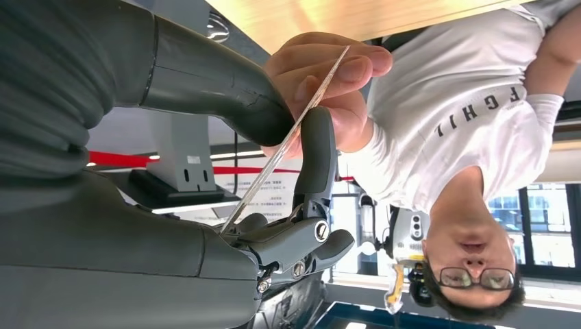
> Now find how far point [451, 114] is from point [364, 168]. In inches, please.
8.6 inches
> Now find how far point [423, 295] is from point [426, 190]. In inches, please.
54.5 inches
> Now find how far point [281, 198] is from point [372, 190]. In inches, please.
203.0 inches
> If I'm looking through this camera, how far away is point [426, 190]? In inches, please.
25.8 inches
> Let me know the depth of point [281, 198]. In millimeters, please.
5802 millimeters
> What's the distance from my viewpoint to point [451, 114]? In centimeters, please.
63.5 centimeters
